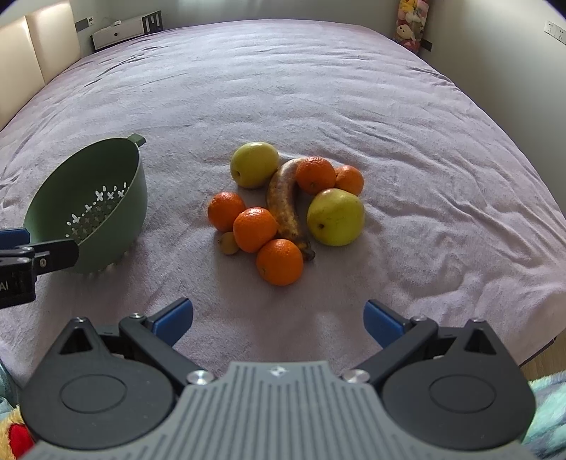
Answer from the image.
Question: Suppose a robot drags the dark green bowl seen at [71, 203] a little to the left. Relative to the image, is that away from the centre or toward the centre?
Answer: Away from the centre

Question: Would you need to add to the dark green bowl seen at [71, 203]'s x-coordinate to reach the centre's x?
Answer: Yes

